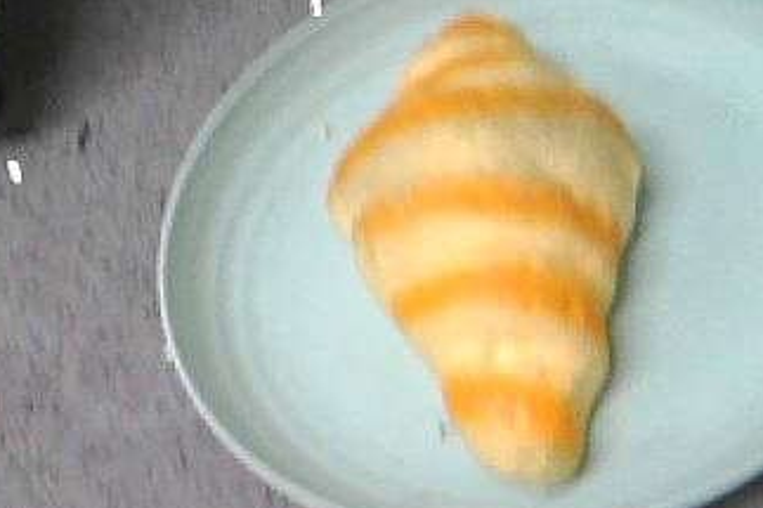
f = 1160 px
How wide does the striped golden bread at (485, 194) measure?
0.074 m
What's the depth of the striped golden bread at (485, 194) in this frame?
0.293 m
